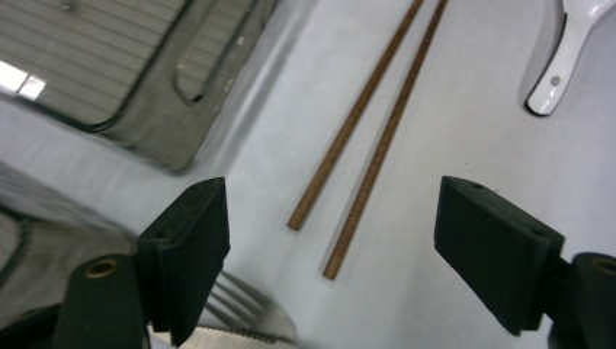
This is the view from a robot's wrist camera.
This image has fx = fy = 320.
Camera-to-spot at 182,231 range?
Options: 6.9 cm | 0.8 cm | 3.4 cm | 1.7 cm
-> 6.9 cm
Quick check: how far is the spot at 469,71 from the spot at 182,231?
Options: 20.4 cm | 46.9 cm | 31.0 cm | 71.1 cm
-> 20.4 cm
Need depth of the spot at 256,245 from the camera.
Options: 17.8 cm | 9.2 cm | 34.5 cm | 4.7 cm
-> 17.8 cm
Looking at this photo, is the spot at 469,71 or the spot at 175,322 farther from where the picture was taken?
Options: the spot at 469,71 | the spot at 175,322
-> the spot at 469,71
Of the two, the spot at 554,284 and the spot at 259,150, which one is farther back?
Options: the spot at 259,150 | the spot at 554,284
-> the spot at 259,150
Would you say the spot at 257,275 sits under 10 cm away from the camera?
Options: Yes | No
-> No
